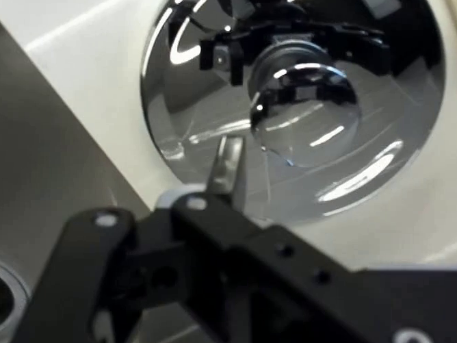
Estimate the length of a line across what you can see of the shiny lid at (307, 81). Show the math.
True size ≈ 13.1 cm
Opposite edges: (162, 11), (426, 139)
Size in pixels = √((426 - 162)² + (139 - 11)²) = 293 px
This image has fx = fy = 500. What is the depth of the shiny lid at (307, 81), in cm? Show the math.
Depth = focal length × true size / size in pixels = 500 × 13.1 / 293 = 22.4 cm
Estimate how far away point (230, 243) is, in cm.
9.6
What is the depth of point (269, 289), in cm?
8.5
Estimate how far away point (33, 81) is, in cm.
40.0
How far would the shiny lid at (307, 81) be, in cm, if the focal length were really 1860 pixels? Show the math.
Depth = focal length × true size / size in pixels = 1860 × 13.1 / 293 = 83.2 cm
